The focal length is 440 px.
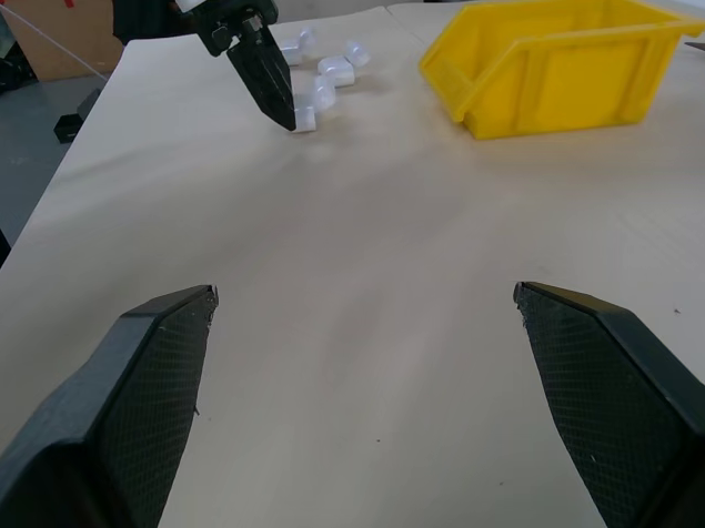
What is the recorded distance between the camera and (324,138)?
1.255ft

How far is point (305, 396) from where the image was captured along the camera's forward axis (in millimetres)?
191

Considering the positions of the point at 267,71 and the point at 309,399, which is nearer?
the point at 309,399

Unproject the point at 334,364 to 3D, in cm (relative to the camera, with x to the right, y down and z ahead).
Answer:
(-0.8, 4.7, 20.3)

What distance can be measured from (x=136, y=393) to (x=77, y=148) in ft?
1.434

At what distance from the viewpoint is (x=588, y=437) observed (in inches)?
2.91

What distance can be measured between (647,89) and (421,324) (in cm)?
29.5

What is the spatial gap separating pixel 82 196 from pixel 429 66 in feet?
1.075

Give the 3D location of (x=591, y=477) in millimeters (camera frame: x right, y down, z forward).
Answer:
(40, 36, 73)

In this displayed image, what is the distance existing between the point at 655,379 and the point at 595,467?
0.067 feet

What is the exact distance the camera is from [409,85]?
46.3cm

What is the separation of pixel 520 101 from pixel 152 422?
0.348 m

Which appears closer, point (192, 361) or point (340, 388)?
point (192, 361)

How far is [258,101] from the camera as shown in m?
0.351

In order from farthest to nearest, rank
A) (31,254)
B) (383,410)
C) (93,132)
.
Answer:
1. (93,132)
2. (31,254)
3. (383,410)

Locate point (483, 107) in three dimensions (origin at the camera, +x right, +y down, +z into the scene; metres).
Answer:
(0.101, -0.121, 0.337)

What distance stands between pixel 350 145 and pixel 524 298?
0.293m

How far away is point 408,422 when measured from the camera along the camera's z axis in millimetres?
176

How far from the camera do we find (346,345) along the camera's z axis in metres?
0.210

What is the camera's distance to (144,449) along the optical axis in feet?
0.210

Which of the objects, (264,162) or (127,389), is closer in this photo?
(127,389)

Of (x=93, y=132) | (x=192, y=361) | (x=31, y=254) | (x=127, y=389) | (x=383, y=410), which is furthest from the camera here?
(x=93, y=132)

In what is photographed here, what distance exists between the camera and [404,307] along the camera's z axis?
225mm
